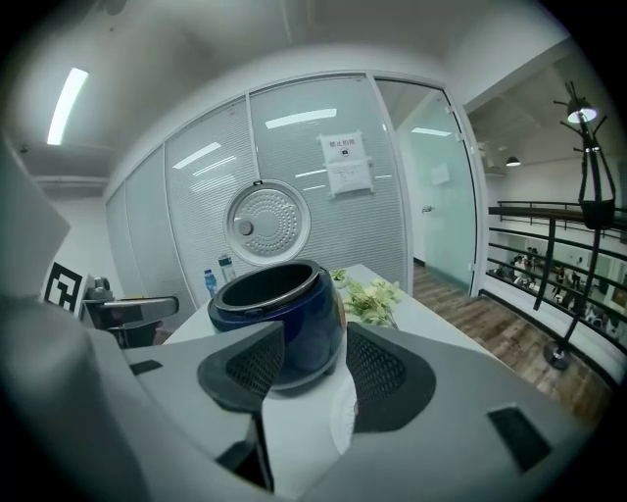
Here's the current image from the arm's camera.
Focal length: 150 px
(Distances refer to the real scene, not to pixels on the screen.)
Prompt: How far is the spot at pixel <349, 176> located from the spot at pixel <361, 308>?
Response: about 3.1 ft

Prompt: How far is the spot at pixel <266, 352> located from the spot at pixel <427, 288>?
Response: about 7.4 ft

Prompt: How far is the spot at pixel <418, 250> located from the spot at pixel <209, 255>?
Response: about 9.7 ft

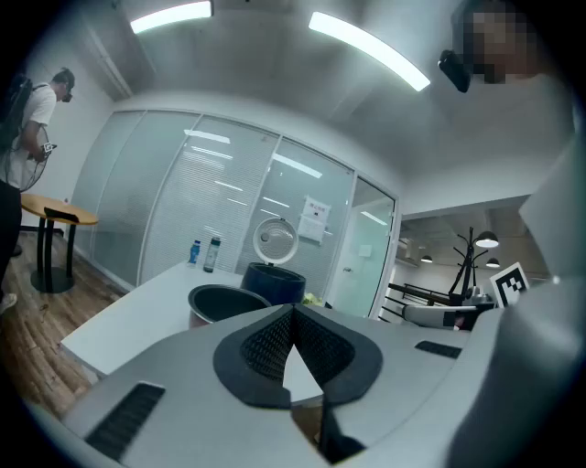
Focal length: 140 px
Prompt: How far is the spot at pixel <295, 160> located from the pot near <222, 301>?
Response: about 5.4 ft

Prompt: How far is the spot at pixel <330, 164> located from the spot at pixel <280, 124>?
Response: about 2.8 ft

Prompt: How far is the spot at pixel <366, 189> located from the spot at pixel <314, 256>?
Response: about 4.3 ft

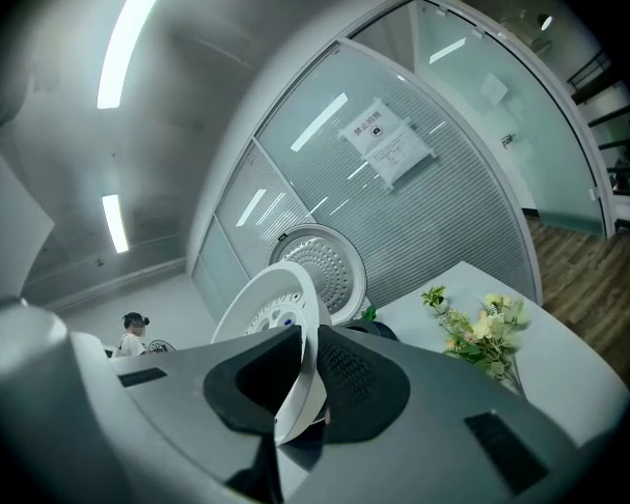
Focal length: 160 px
Prompt: How far is the spot at pixel <386, 277> located from the spot at pixel <166, 281>?
Response: about 13.2 ft

Prompt: How far is the spot at pixel <410, 219> located from the spot at pixel <222, 268>?
Response: about 7.3 ft

Prompt: How far is the spot at pixel <441, 227> located from the spot at pixel <411, 195>?
Response: about 0.8 ft

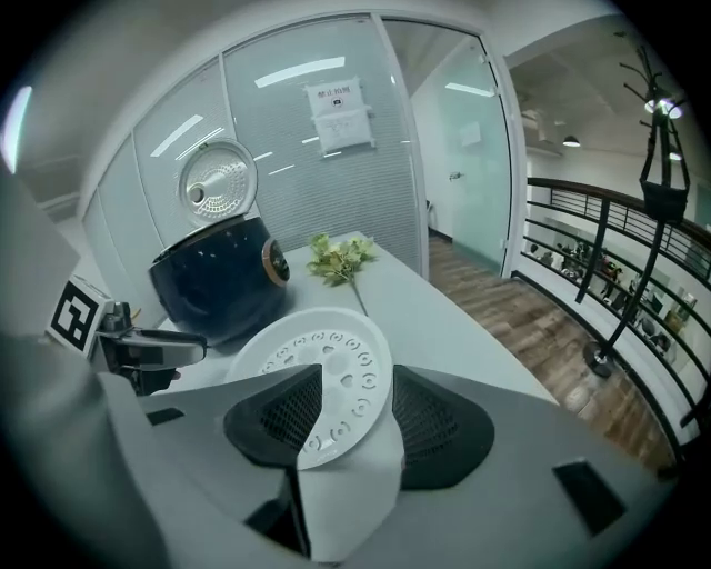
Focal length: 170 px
Prompt: How far is the spot at pixel <402, 313> located from the tray near <358, 358>?
Response: about 0.4 ft

Prompt: How far is the spot at pixel <358, 197> located from the spot at pixel <429, 192>?
Response: about 6.6 ft

Prompt: How far is the spot at pixel <454, 195> located from the spot at pixel <418, 431>?
Response: about 8.1 ft

